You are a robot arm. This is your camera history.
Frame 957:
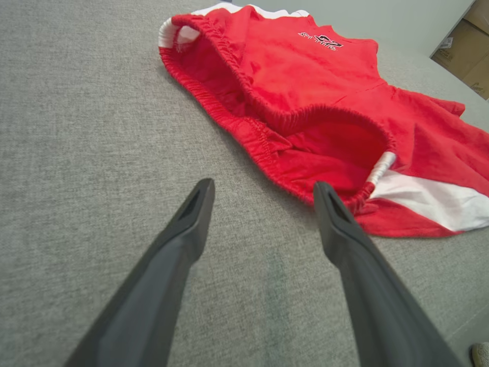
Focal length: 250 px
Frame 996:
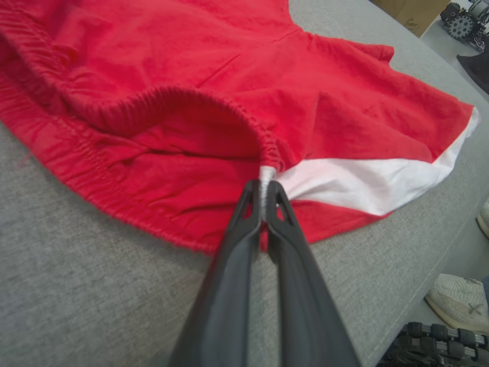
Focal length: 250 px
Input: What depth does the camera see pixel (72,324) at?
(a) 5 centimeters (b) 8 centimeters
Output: b
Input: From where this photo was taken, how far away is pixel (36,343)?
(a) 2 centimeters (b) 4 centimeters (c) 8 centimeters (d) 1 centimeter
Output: c
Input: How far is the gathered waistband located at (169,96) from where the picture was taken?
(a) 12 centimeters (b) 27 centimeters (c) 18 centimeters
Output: a
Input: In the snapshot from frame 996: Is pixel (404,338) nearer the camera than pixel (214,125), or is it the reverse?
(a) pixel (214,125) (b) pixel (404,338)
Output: a
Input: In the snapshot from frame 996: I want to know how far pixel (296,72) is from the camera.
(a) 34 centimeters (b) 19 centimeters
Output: b
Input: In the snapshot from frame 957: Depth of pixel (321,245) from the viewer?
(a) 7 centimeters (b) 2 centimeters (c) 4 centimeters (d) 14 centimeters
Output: d
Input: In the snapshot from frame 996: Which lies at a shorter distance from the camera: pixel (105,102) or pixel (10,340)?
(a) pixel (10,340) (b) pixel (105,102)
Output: a
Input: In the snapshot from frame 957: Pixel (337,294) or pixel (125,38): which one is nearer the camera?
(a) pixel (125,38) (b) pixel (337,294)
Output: b
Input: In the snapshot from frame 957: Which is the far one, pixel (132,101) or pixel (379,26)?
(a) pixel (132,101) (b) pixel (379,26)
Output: b
